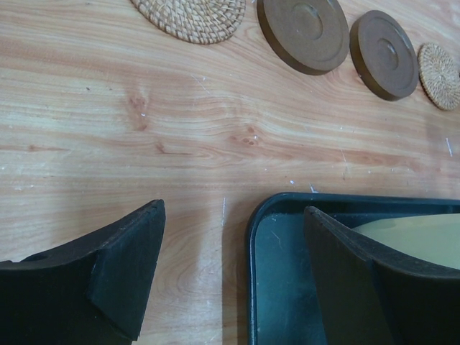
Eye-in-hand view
Should someone behind the camera, looking the same way, grab the woven coaster at <440, 78> with their left or right hand if they want to reach across their body?
Left.

In a left-to-right scan of the image, is the woven coaster at <440, 78> met before or after the midpoint?
After.

